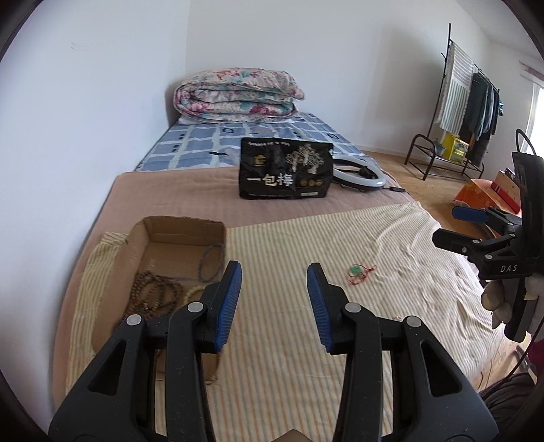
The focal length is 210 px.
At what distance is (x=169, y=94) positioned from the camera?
3.163 ft

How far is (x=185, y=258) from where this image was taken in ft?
1.13

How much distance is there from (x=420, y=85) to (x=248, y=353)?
2.56 m

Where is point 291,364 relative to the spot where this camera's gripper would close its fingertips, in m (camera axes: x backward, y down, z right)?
(-0.101, 0.173, 0.027)

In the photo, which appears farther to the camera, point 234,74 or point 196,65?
point 196,65

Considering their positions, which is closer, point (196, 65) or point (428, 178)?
point (196, 65)

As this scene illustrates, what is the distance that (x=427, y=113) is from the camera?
169.7cm

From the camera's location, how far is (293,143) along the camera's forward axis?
479mm

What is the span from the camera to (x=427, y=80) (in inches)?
56.74

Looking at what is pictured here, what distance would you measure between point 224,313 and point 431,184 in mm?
2206

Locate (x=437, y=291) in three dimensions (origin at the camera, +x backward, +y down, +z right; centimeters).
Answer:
(-32.8, 17.0, 36.1)

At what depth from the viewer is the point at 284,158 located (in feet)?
1.61

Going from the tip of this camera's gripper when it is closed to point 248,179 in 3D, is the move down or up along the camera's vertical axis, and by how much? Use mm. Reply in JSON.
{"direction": "up", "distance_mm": 116}

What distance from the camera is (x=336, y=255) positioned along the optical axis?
39.9cm

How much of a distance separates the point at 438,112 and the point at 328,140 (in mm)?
1434

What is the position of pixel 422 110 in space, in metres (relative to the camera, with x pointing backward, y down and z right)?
(-1.681, -1.155, 1.675)

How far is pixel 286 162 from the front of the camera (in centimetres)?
49.7

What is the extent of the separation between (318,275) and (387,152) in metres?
2.38

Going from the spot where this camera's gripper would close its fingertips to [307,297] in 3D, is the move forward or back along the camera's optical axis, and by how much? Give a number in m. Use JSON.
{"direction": "forward", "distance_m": 0.189}

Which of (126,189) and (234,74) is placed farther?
(234,74)

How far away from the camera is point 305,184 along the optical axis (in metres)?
0.52

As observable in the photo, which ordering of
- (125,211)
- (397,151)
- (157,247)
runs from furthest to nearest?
1. (397,151)
2. (125,211)
3. (157,247)

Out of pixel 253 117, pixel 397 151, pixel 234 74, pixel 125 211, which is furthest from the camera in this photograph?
pixel 397 151

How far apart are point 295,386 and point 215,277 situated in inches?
8.29

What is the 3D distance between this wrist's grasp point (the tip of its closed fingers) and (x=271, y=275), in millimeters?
230

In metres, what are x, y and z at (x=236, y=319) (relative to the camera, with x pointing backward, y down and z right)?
(-0.280, 0.156, -0.053)

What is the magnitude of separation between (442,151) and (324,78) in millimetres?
1417
